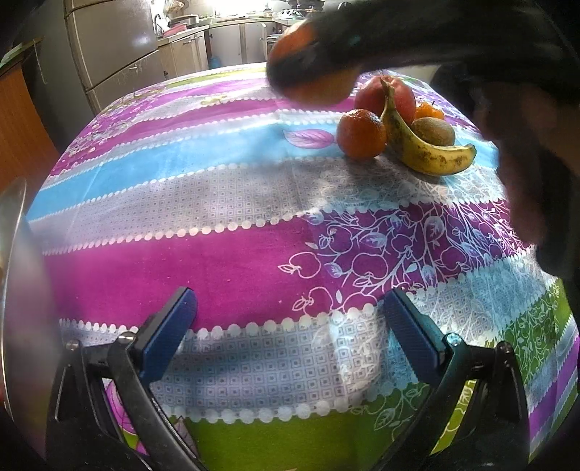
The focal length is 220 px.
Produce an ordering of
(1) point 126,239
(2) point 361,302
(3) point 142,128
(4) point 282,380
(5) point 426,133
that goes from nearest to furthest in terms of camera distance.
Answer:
(4) point 282,380 → (2) point 361,302 → (1) point 126,239 → (5) point 426,133 → (3) point 142,128

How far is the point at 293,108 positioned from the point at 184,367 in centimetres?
28.1

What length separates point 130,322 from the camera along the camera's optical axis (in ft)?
0.351

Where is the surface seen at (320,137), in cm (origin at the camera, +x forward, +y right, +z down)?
(21.1, 3.6, -9.6)

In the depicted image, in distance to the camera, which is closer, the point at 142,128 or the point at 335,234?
the point at 335,234

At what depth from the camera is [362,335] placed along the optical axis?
0.108 meters

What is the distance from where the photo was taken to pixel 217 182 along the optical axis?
6.81 inches

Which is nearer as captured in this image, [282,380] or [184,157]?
[282,380]

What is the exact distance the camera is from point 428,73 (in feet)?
3.670

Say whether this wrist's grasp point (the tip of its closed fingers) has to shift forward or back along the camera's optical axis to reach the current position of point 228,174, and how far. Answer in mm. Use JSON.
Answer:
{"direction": "forward", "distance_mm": 47}

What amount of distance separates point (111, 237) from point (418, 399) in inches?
9.62

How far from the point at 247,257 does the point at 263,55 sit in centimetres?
322.7

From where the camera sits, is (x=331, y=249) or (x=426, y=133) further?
(x=426, y=133)

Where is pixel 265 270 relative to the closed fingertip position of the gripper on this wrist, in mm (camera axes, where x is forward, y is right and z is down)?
(0, -12, -11)

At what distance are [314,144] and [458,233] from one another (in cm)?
15.6

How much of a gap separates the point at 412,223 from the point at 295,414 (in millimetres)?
151

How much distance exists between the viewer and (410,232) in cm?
14.7

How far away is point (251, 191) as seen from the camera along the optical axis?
167 mm

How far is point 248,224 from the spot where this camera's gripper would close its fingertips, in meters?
0.050

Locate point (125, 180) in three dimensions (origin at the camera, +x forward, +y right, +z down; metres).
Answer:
(0.181, -0.164, -0.052)

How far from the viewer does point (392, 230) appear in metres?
0.148

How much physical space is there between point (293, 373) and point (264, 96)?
31.7 centimetres

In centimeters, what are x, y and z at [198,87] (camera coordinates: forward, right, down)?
(31.9, -15.8, -25.9)

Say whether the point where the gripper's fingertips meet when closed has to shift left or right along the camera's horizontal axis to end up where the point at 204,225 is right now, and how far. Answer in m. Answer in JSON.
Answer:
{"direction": "left", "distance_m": 0.056}

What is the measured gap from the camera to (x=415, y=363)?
69 millimetres

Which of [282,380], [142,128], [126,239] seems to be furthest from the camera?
[142,128]

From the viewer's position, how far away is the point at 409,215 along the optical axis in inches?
6.14
